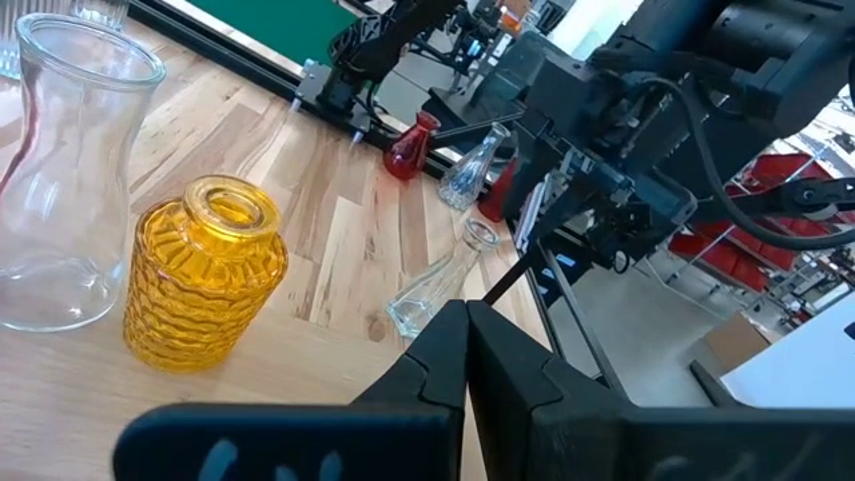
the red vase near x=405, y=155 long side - 10.6 centimetres
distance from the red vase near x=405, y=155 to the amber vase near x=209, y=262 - 49.8 centimetres
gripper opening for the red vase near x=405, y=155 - 4.9 centimetres
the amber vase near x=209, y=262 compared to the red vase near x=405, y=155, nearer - The amber vase
